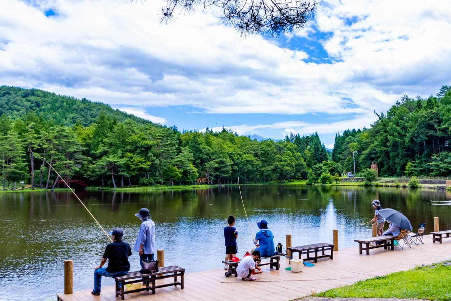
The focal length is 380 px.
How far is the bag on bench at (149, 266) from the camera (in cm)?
737.1
